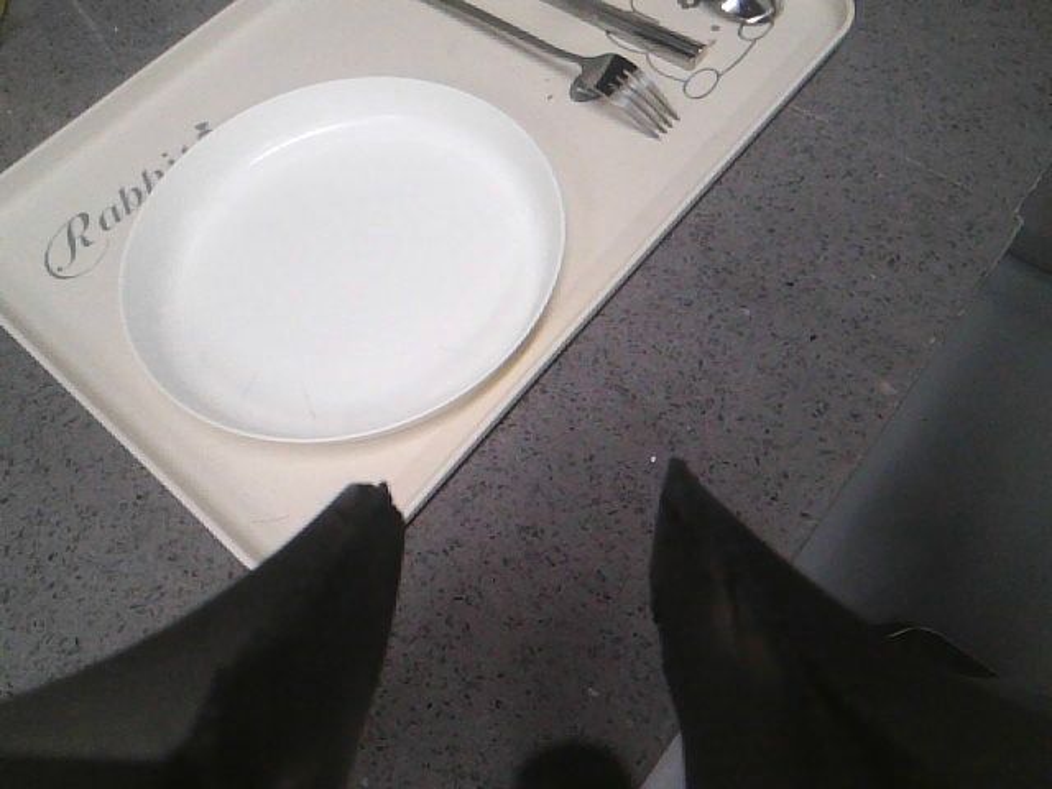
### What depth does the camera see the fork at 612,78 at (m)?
The camera is 0.378 meters from the fork at 612,78.

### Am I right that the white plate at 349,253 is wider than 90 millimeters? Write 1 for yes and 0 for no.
1

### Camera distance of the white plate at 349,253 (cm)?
Roughly 35.1 centimeters from the viewpoint.

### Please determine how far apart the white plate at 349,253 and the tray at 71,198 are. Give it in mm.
Roughly 145 millimeters in a straight line.

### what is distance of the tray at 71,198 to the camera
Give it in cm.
38.4 centimeters.

